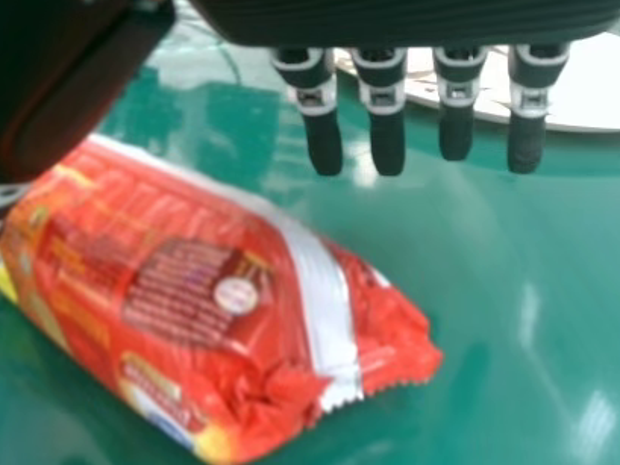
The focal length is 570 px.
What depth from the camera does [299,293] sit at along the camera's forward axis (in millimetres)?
129

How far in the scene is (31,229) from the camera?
15.8 centimetres

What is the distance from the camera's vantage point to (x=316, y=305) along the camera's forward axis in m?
0.129

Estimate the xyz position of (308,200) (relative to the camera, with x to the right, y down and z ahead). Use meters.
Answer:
(-0.001, -0.014, 0.250)

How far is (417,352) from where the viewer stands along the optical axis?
14.1cm

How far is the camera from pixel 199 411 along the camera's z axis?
0.117 meters

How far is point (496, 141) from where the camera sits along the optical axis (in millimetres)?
295

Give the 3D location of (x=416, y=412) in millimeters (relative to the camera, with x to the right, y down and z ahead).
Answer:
(30, 53, 162)

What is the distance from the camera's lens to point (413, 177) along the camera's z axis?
0.265 meters

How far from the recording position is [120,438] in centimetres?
15.5

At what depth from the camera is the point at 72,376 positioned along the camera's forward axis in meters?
0.173

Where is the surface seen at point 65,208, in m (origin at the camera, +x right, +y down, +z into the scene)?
(-0.070, -0.006, 0.158)
